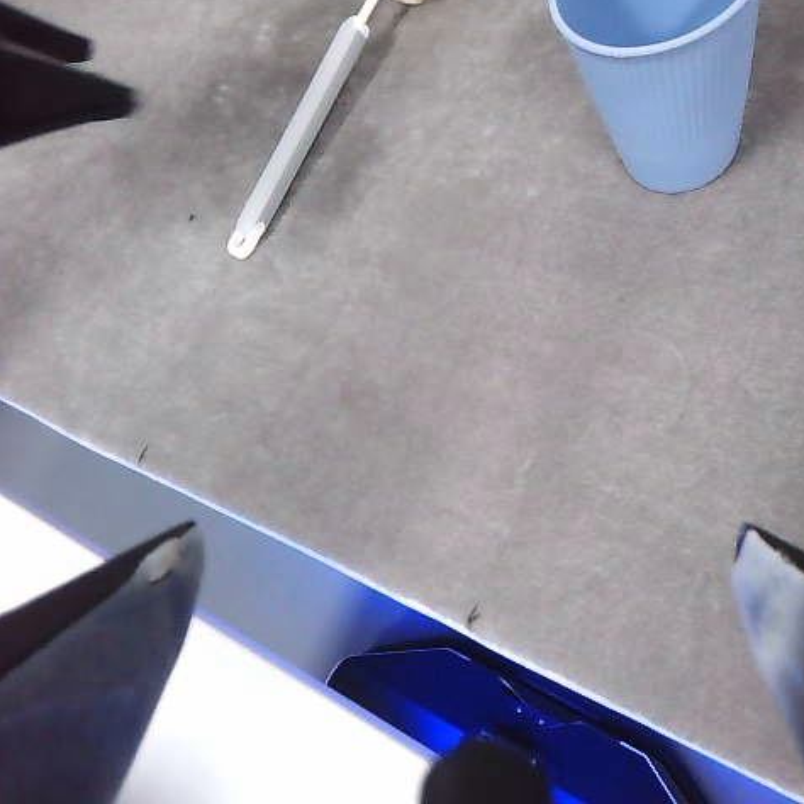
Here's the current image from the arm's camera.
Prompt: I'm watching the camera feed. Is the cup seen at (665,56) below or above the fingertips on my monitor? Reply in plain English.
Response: In the 2D image, the cup seen at (665,56) is above the fingertips.

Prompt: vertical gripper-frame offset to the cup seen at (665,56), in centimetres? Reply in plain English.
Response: It's 8.6 cm up.

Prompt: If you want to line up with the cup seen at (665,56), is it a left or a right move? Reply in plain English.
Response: Right for the cup seen at (665,56).

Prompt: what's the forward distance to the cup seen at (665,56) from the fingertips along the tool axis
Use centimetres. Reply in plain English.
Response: Still 19.3 cm.

